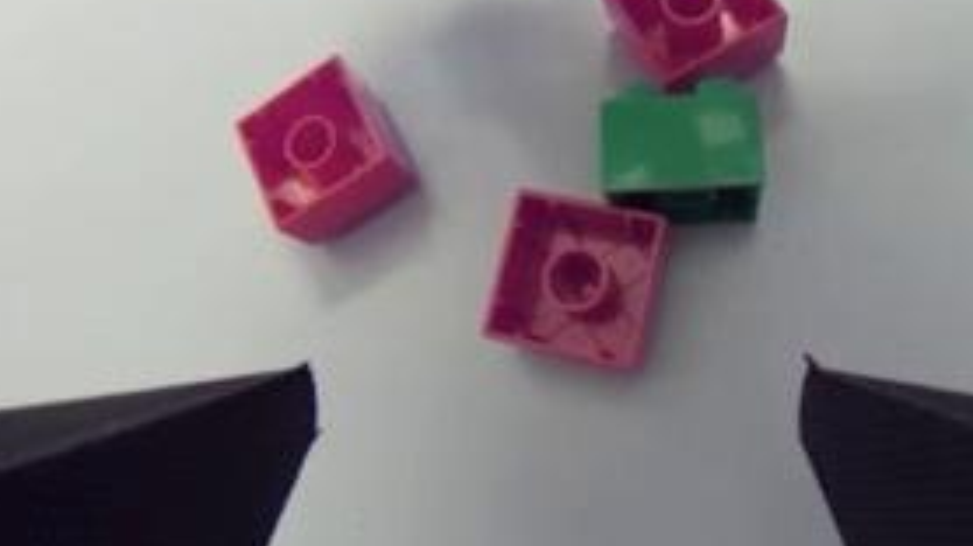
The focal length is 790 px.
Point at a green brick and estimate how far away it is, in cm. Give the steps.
Pixel: (687, 141)
Opposite edges: (600, 152), (761, 152)
Size in pixels = 761 - 600 = 161 px
Physical size ~ 3.1 cm
Depth = focal length * physical size / size in pixels = 790 * 3.1 / 161 = 15.2 cm
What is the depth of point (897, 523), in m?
0.079
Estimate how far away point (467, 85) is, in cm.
19.9
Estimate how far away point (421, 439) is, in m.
0.177
